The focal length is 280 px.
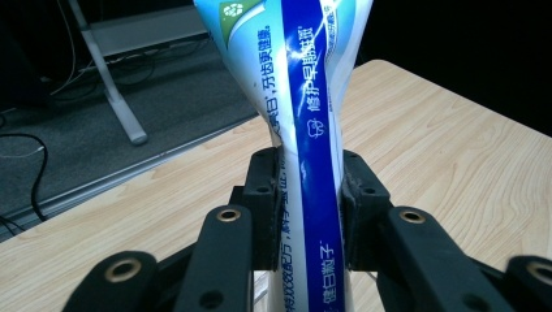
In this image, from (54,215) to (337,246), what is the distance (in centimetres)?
122.2

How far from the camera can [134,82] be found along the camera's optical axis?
5.094ft

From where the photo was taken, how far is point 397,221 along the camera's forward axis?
0.071 metres

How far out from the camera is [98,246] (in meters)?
0.272

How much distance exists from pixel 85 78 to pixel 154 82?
0.388m

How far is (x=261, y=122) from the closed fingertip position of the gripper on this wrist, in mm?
299

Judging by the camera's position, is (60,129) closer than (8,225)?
No

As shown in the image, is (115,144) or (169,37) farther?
(169,37)

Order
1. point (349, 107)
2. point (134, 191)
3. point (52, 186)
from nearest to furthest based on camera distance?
point (134, 191) → point (349, 107) → point (52, 186)

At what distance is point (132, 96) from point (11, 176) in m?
0.605

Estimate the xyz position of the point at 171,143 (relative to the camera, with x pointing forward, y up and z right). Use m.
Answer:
(1.249, 0.056, -0.465)

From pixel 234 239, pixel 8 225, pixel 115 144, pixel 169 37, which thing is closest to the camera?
pixel 234 239

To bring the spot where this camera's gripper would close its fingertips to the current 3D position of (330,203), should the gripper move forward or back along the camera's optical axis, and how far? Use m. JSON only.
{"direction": "back", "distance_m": 0.028}

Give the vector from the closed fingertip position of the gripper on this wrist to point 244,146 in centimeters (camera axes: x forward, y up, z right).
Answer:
(25.9, 2.1, -5.2)

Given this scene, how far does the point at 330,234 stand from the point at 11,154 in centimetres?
156.1

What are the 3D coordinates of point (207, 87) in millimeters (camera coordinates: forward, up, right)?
(1546, 376, -376)

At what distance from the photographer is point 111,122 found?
4.344 feet

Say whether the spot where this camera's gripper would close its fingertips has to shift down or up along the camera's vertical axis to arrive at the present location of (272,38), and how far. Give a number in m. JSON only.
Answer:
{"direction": "up", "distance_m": 0.044}

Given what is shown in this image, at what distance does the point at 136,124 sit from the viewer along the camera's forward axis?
1.274 meters

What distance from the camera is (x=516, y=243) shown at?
289 millimetres

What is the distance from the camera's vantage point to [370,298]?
0.776 feet

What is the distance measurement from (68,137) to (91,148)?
14.8 centimetres

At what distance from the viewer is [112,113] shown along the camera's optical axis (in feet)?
4.483

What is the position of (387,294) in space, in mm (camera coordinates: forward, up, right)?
(75, -37, 29)

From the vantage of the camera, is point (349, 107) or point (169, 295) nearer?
point (169, 295)

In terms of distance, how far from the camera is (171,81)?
5.167ft

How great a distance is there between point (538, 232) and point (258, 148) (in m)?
0.324
